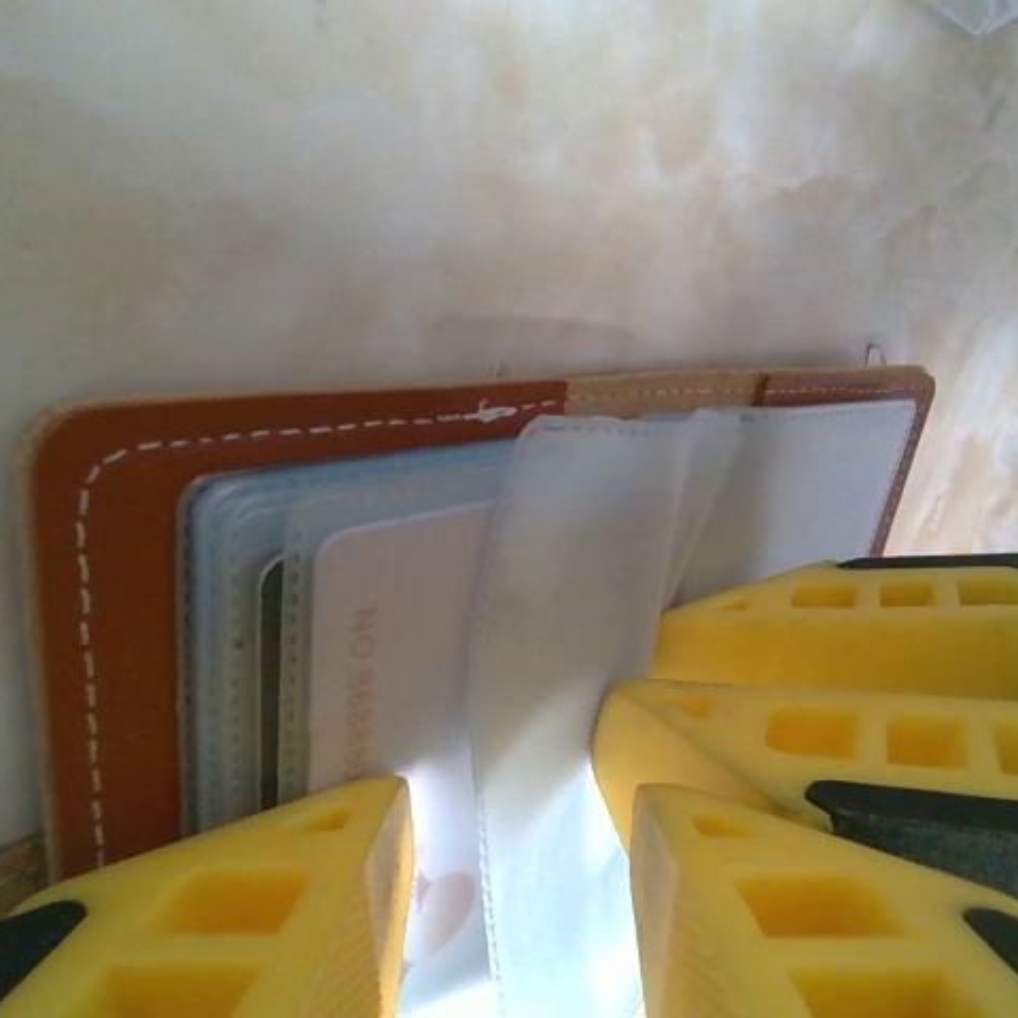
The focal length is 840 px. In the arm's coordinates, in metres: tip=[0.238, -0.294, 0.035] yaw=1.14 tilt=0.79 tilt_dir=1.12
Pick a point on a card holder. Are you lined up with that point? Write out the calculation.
Card holder: at (117, 597)
Where the gripper would land if it went straight down: (445, 759)
Gap right in the image ≈ -0.031 m
Gap up in the image ≈ 0.035 m
Image right, in the arm's axes = (cos(yaw), sin(yaw)) = (cos(1.14), sin(1.14)) = (0.418, 0.909)
Image up, in the arm's axes = (-sin(yaw), cos(yaw)) = (-0.909, 0.418)
Move = gap right × image right + gap up × image up = -0.031 × (0.418, 0.909) + 0.035 × (-0.909, 0.418) = (-0.045, -0.014) m
Target = tip + move = (0.238, -0.294) + (-0.045, -0.014) = (0.193, -0.308) m
Length of the move = √((-0.045)² + (-0.014)²) = 0.047 m
Lined up (within 0.02 m)? 0.047 ≥ 0.02, so no
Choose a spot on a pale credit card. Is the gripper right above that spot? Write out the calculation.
Pale credit card: at (372, 679)
Where the gripper would land if it went straight down: (445, 759)
Gap right in the image ≈ -0.009 m
Gap up in the image ≈ 0.018 m
Image right, in the arm's axes = (cos(yaw), sin(yaw)) = (cos(1.14), sin(1.14)) = (0.418, 0.909)
Image up, in the arm's axes = (-sin(yaw), cos(yaw)) = (-0.909, 0.418)
Move = gap right × image right + gap up × image up = -0.009 × (0.418, 0.909) + 0.018 × (-0.909, 0.418) = (-0.020, -0.001) m
Target = tip + move = (0.238, -0.294) + (-0.020, -0.001) = (0.218, -0.295) m
Length of the move = √((-0.020)² + (-0.001)²) = 0.02002 m
Lined up (within 0.02 m)? 0.02002 ≥ 0.02, so no
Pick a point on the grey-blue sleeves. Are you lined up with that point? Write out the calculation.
Grey-blue sleeves: at (234, 637)
Where the gripper would land if it went straight down: (445, 759)
Gap right in the image ≈ -0.023 m
Gap up in the image ≈ 0.028 m
Image right, in the arm's axes = (cos(yaw), sin(yaw)) = (cos(1.14), sin(1.14)) = (0.418, 0.909)
Image up, in the arm's axes = (-sin(yaw), cos(yaw)) = (-0.909, 0.418)
Move = gap right × image right + gap up × image up = -0.023 × (0.418, 0.909) + 0.028 × (-0.909, 0.418) = (-0.035, -0.009) m
Target = tip + move = (0.238, -0.294) + (-0.035, -0.009) = (0.203, -0.303) m
Length of the move = √((-0.035)² + (-0.009)²) = 0.036 m
Lined up (within 0.02 m)? 0.036 ≥ 0.02, so no
